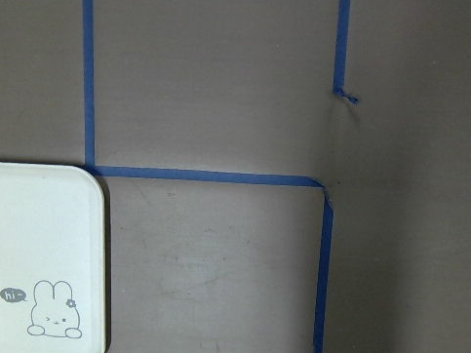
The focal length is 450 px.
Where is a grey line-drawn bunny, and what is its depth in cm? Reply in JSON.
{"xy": [54, 311], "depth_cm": 48.3}
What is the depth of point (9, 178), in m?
0.460
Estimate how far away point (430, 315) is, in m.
0.461
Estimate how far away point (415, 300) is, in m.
0.459
